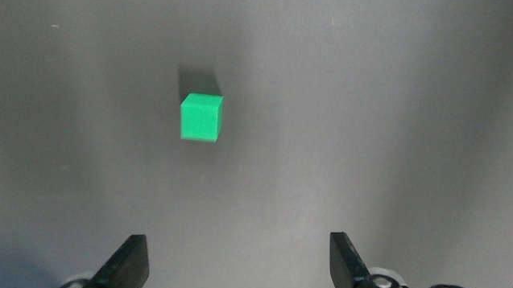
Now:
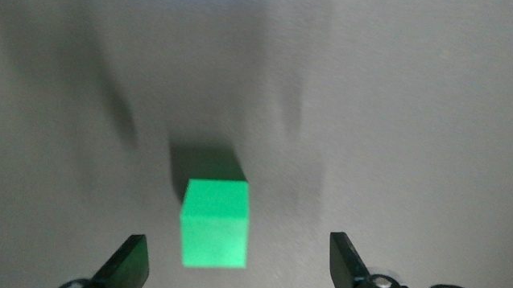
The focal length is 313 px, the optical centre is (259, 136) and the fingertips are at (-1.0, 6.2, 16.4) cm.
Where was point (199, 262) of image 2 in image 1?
[190, 136]
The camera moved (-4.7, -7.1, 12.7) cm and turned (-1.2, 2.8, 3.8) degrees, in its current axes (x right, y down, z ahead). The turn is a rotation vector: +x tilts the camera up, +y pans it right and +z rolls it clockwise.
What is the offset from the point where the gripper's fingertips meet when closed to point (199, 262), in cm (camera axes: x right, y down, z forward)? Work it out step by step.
Same point in image 1: (190, 136)
Lens distortion: small
With the camera's turn undone = (190, 136) rotated by (1.2, -2.8, -3.8) degrees = (174, 135)
Parallax in y = 135 − 262 = -127 px
Pixels from centre = 135 − 136 = -1 px
Depth = (focal length × move down − pixels from centre × move ahead) ÷ parallax = (313 × (-7.1) − (-1) × 12.7) ÷ (-127) = (-2222.3 − (-12.7)) ÷ (-127) = -2209.6 ÷ (-127) = 17.4 cm
Right of the camera = (x − centre x) × depth ÷ focal length = (199 − 259) × 17.4 ÷ 313 = -3.3 cm
Down from the camera = (y − centre y) × depth ÷ focal length = (262 − 136) × 17.4 ÷ 313 = 7.0 cm
Offset = (right, down, depth) − fingertips = (-3.3, 7.0, 17.4) − (-1.0, 6.2, 16.4) = (-2.3, 0.8, 1.0) cm
Between the fingers? maybe
